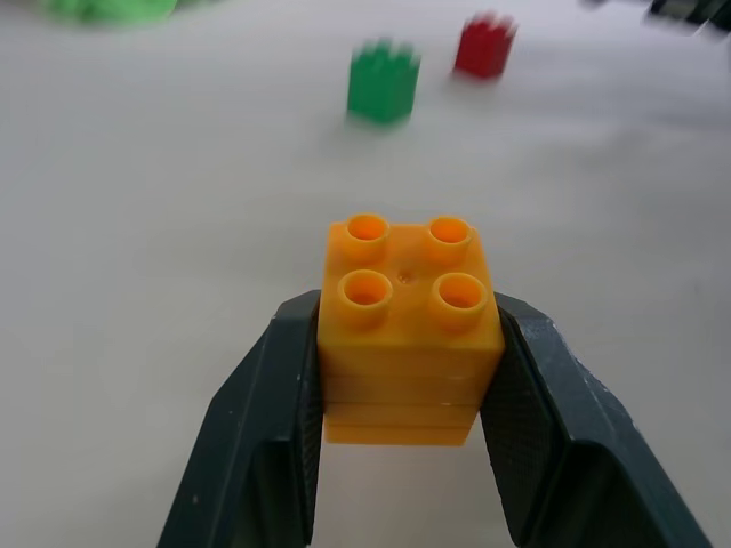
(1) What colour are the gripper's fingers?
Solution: The gripper's fingers are dark grey to black.
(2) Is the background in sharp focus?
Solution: No, it is blurry.
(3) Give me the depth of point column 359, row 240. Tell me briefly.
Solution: Roughly 3.3 in.
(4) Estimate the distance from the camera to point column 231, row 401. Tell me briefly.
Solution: Maybe 2.5 in.
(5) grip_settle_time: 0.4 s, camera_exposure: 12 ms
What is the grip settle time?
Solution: The grip settle time is 0.4 s.
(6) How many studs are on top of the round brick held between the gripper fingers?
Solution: The brick is square, not round.
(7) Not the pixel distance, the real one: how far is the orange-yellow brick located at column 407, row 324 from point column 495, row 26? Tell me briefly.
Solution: Straight line: 13.1 in.
